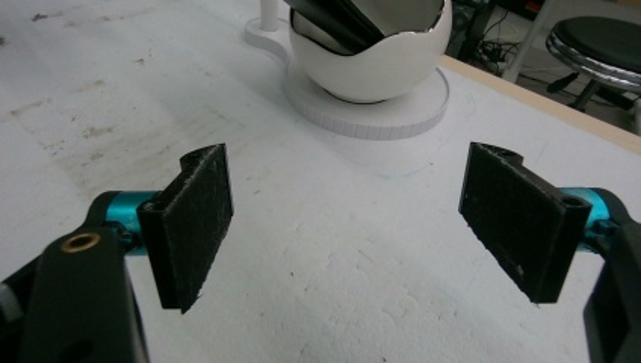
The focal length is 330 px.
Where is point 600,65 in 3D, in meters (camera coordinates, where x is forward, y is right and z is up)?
(0.753, 0.648, 0.266)

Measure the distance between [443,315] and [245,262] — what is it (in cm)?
12.1

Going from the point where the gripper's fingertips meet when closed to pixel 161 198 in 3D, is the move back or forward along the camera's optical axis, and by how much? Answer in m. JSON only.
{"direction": "back", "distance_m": 0.035}

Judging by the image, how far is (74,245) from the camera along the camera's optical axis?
0.07 meters

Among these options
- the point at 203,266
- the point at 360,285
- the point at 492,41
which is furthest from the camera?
the point at 492,41

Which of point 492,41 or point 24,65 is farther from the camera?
point 492,41

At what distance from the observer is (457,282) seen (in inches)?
8.01

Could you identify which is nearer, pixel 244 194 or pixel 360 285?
pixel 360 285

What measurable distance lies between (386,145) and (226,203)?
0.20 meters

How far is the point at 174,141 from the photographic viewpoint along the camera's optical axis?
26.7cm

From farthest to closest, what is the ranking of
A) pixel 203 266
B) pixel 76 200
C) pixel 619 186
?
pixel 619 186, pixel 76 200, pixel 203 266

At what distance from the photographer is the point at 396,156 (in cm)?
27.6

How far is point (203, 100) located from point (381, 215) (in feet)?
0.65

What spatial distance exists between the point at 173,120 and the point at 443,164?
0.768ft

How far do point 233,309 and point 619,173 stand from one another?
0.33 metres

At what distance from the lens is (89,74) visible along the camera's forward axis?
320mm

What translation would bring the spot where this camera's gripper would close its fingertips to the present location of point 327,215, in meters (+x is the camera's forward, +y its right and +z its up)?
(0.118, -0.004, -0.018)

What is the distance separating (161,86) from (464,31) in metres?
1.56

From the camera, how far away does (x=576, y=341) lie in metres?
0.18

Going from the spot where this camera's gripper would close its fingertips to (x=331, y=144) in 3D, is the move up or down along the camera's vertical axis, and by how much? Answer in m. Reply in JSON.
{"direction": "up", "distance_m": 0.037}

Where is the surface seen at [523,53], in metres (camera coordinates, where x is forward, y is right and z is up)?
(1.516, 0.946, 0.591)

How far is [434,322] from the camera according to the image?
7.30 inches

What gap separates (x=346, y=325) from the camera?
0.593ft

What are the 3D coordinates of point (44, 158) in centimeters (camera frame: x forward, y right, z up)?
(24.5, -20.7, 1.7)

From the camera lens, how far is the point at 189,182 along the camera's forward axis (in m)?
0.09

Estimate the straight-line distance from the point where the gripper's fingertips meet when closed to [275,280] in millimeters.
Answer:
104

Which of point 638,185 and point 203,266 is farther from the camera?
point 638,185
